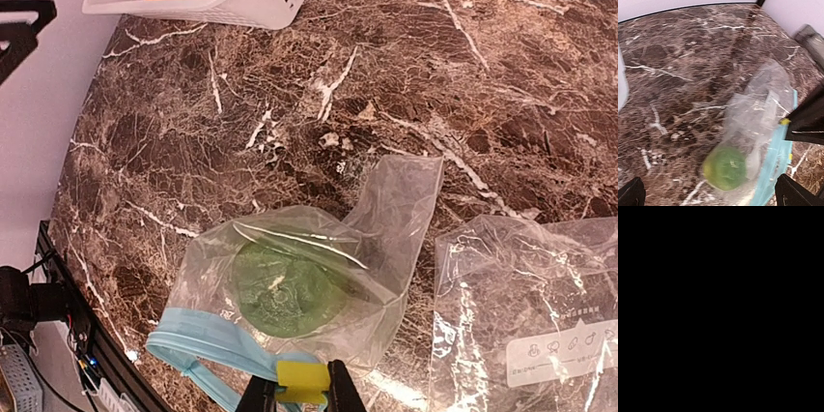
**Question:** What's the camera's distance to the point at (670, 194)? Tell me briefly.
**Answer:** Depth: 0.238 m.

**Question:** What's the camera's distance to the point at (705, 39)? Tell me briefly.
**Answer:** Depth: 0.425 m.

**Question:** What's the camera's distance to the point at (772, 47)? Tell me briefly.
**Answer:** Depth: 0.513 m.

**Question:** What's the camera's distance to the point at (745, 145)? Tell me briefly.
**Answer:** Depth: 0.326 m.

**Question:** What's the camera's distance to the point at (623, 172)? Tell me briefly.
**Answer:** Depth: 0.225 m.

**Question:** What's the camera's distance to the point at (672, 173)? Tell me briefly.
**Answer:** Depth: 0.257 m.

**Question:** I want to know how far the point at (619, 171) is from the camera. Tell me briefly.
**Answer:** About 0.223 m from the camera.

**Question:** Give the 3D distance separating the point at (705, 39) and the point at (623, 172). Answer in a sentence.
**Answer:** The distance is about 0.389 m.

